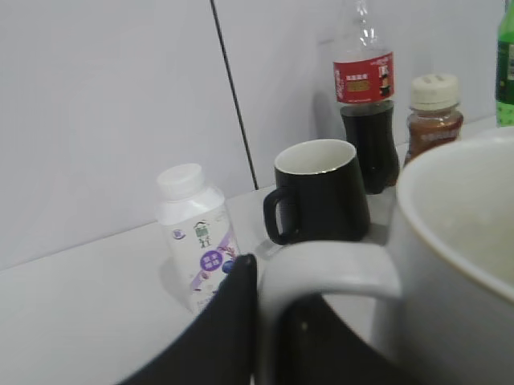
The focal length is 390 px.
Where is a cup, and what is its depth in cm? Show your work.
Position in the image: (320, 196)
Endpoints: (270, 193), (363, 188)
Span in pixels = √((363 - 270)² + (193 - 188)²) = 93 px
Real span ≈ 9.1 cm
Depth = focal length × real span / span in pixels = 390 × 9.1 / 93 = 38.2 cm
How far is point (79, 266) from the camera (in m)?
0.459
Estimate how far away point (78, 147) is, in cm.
46.3
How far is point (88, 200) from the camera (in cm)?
49.0
